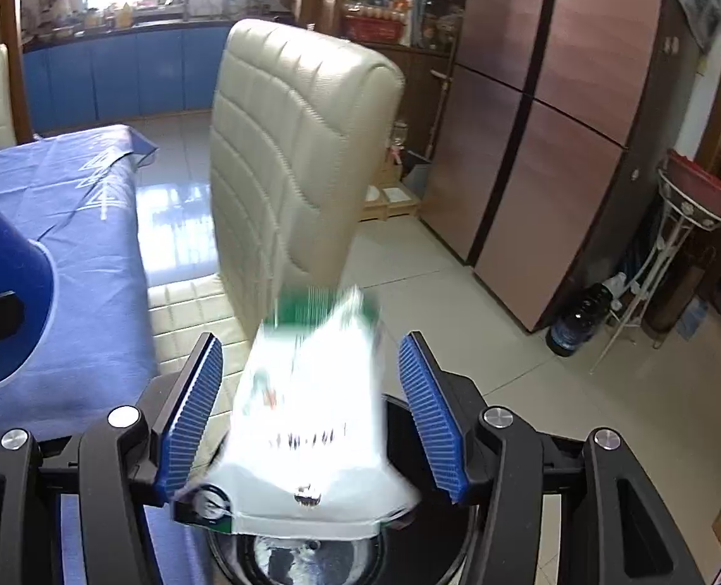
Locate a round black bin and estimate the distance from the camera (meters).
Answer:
[456,555], 0.250 meters

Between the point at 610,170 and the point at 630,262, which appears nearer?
the point at 610,170

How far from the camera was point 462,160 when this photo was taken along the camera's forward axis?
1.53 meters

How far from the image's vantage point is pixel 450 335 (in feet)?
4.56

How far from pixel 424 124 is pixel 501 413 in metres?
2.03

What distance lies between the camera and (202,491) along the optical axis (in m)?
0.09

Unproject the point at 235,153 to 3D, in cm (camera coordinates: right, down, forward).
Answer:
(-17.1, -19.2, 49.6)

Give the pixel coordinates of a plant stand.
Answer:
(690,223)

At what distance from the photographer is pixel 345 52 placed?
0.875 ft

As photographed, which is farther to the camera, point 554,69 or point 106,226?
point 554,69

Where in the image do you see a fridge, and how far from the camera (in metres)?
(564, 96), 1.016 metres

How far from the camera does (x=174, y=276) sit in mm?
1391

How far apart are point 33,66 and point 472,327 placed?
333.1cm

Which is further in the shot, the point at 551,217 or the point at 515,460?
the point at 551,217

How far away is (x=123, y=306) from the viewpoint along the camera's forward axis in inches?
11.37

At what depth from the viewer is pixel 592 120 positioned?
3.143 ft

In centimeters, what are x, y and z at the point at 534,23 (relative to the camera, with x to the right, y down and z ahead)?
(63.2, -87.4, 99.5)

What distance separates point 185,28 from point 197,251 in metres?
2.03

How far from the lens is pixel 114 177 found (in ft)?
1.41

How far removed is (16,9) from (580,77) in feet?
7.36
